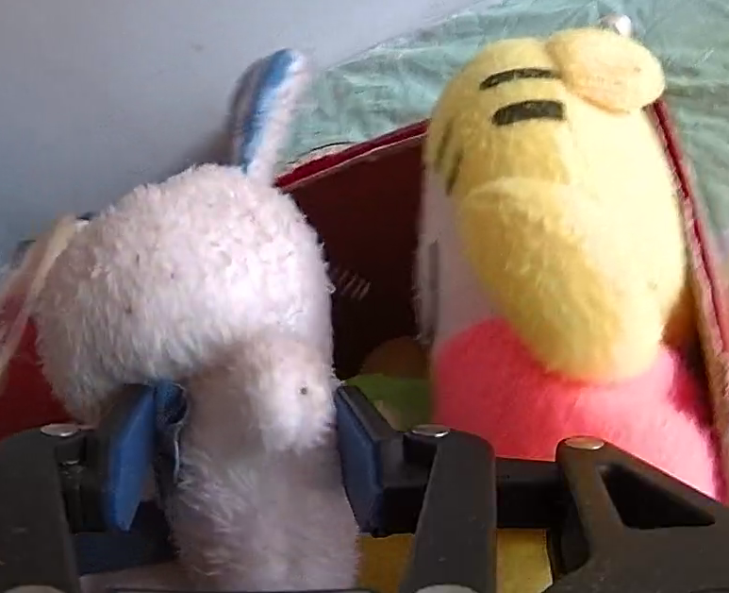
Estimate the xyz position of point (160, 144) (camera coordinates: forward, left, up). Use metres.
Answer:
(0.687, 0.207, 0.155)

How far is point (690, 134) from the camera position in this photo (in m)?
0.29

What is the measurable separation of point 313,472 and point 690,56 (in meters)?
0.30

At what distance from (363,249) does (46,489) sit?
0.534 feet

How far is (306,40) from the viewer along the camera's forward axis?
57.1 centimetres

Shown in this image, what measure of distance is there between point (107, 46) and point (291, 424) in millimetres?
590

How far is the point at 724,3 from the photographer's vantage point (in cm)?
32.0

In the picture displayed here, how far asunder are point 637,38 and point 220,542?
338 mm

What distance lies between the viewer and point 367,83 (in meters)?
0.46

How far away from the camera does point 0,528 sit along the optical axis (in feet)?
0.22

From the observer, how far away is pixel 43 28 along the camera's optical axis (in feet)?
1.92

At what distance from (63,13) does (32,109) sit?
13.7 centimetres

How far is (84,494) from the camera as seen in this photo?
9.0 cm

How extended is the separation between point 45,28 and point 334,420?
0.61 meters

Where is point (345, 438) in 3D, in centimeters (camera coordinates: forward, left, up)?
(11.8, 0.3, -2.4)

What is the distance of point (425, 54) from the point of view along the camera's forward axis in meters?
0.45

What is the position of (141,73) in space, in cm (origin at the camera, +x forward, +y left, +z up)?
(61.9, 20.8, 21.1)

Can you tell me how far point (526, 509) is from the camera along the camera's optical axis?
9.5 centimetres
